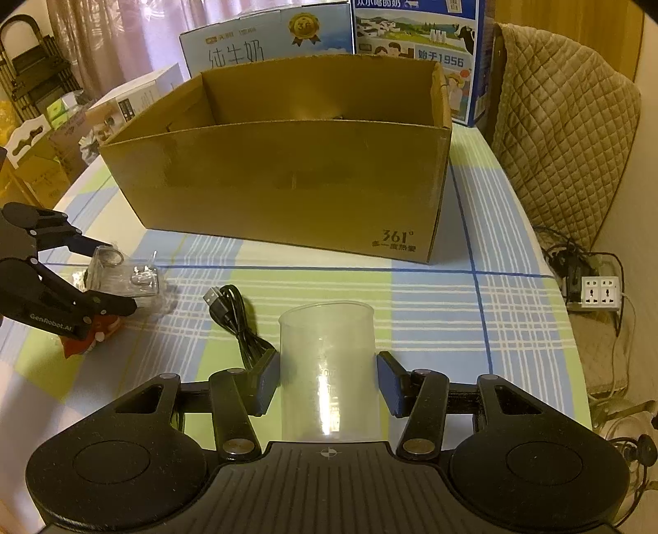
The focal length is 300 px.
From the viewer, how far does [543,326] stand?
210mm

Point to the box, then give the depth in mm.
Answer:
[287, 181], 221 mm

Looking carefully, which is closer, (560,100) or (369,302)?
(369,302)

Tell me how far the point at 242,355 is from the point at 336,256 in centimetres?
12.0

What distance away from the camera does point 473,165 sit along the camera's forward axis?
346 millimetres

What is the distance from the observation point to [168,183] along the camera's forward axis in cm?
25.4

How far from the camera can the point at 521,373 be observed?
7.50 inches

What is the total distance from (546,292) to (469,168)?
0.638ft

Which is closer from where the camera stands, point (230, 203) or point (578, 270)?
point (230, 203)

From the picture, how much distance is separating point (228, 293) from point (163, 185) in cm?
13.3

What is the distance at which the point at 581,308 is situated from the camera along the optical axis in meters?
0.51

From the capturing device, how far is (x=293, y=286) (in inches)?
10.24

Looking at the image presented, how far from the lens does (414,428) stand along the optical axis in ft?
0.21

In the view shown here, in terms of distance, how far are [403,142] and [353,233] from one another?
3.76 inches

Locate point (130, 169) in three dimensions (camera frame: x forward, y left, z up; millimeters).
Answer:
(248, 201, 116)

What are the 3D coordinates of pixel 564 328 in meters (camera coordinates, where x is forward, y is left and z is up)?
(0.205, -0.202, -0.038)

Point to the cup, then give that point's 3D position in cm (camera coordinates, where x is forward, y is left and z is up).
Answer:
(326,370), at (12.7, 0.1, -3.6)

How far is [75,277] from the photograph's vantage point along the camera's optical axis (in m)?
0.27

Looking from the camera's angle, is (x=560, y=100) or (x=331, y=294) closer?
(x=331, y=294)
